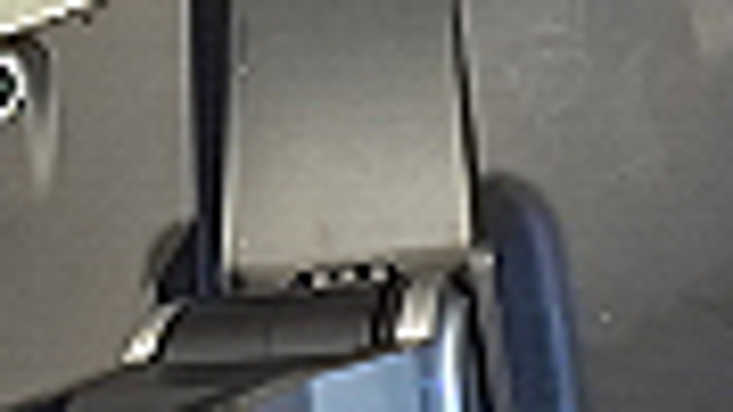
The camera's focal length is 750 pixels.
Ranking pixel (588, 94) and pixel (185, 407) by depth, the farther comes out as pixel (588, 94).
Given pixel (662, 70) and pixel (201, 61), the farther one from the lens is pixel (201, 61).
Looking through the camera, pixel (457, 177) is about 46.2 cm away.
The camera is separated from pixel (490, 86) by 43.2 cm.
